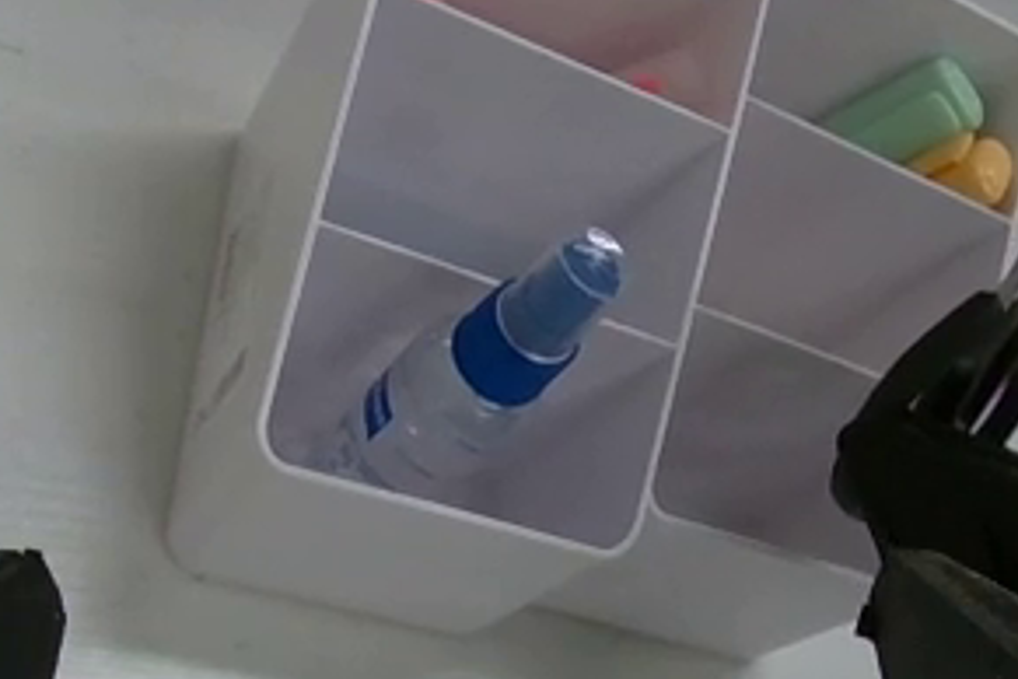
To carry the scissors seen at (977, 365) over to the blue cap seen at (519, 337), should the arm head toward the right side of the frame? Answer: no
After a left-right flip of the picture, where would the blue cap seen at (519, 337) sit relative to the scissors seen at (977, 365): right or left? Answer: right
